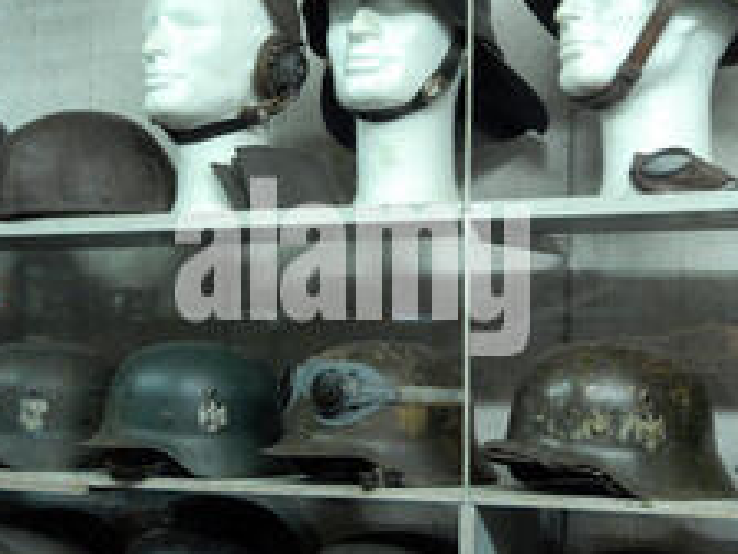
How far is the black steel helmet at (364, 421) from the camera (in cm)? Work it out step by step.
Endpoints: (266, 451), (461, 451)
Actual span ≈ 37.6 cm
Span in the image = 461 - 266 = 195 px
Focal length ≈ 1350 px
Depth = focal length * actual span / span in the image = 1350 * 37.6 / 195 = 260.3 cm
